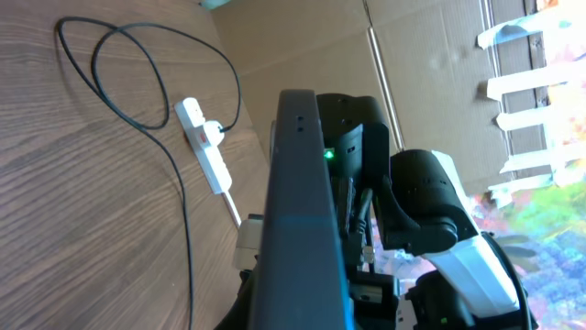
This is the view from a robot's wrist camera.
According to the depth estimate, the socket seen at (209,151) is 0.625 metres from the camera.
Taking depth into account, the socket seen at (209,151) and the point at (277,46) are 0.464 metres apart.
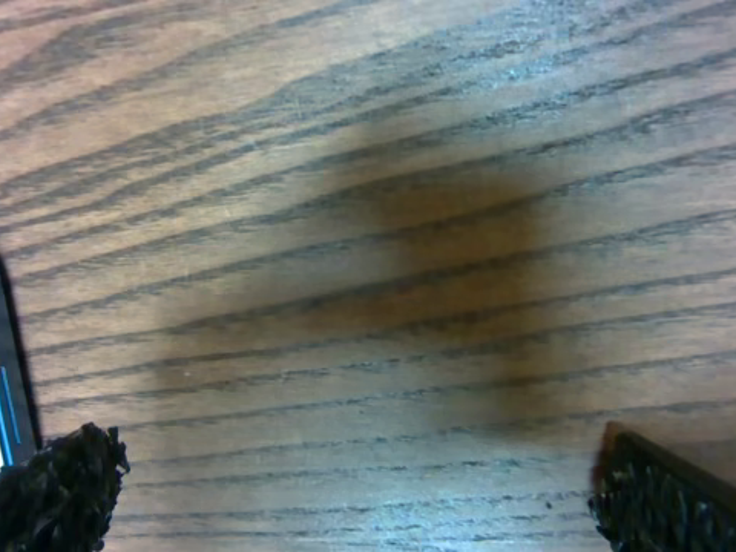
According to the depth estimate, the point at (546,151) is 0.092 metres from the camera.
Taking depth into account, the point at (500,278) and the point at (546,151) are 0.025 metres apart.
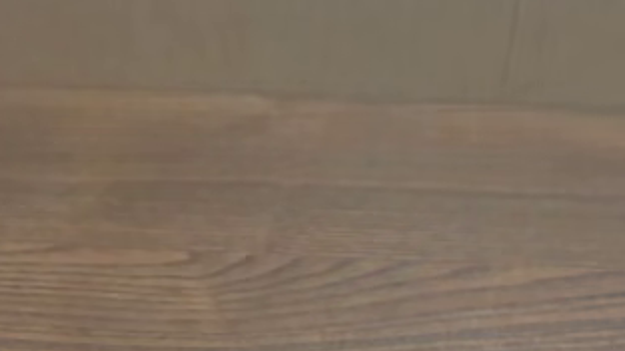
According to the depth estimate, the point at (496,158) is 0.528 metres from the camera.
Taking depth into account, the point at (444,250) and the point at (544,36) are 0.282 metres apart.
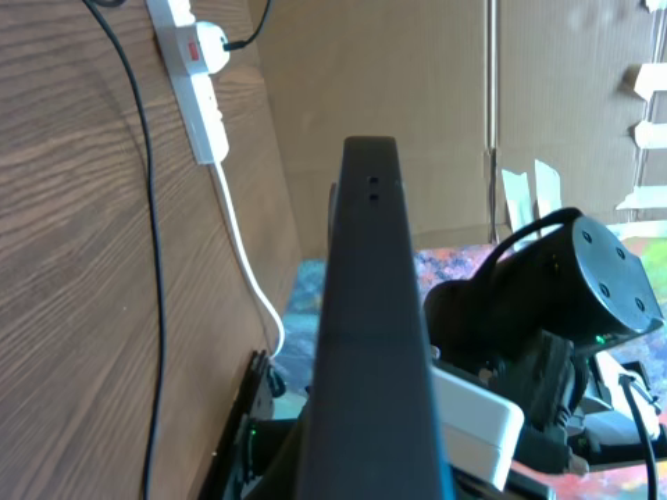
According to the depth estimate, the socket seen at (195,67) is 0.483 metres from the camera.
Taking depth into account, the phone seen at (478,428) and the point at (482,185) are 0.887 metres apart.
